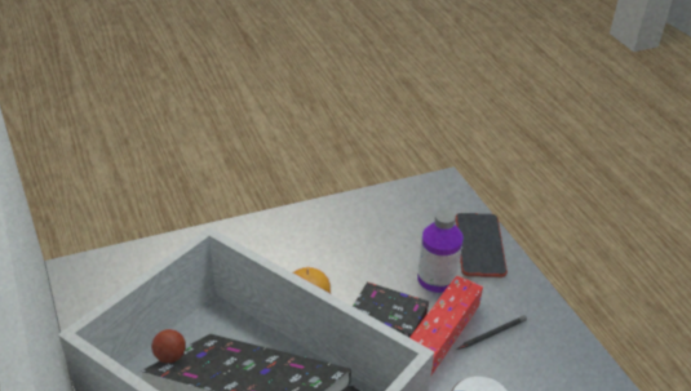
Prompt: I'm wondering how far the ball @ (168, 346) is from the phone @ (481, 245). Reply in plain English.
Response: Somewhere around 55 centimetres.

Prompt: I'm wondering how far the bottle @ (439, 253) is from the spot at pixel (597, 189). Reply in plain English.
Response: Somewhere around 172 centimetres.

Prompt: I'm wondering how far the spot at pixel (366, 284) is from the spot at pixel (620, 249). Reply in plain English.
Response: Somewhere around 154 centimetres.

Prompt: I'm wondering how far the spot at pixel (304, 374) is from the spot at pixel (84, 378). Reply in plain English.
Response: Somewhere around 27 centimetres.

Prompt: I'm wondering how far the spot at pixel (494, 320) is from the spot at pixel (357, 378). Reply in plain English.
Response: Somewhere around 24 centimetres.

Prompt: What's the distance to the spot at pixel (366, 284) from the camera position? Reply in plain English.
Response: I'd estimate 124 centimetres.

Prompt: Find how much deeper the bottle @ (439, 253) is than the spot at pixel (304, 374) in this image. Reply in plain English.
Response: by 17 centimetres

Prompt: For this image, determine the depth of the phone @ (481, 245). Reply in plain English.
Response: It's 135 centimetres away.

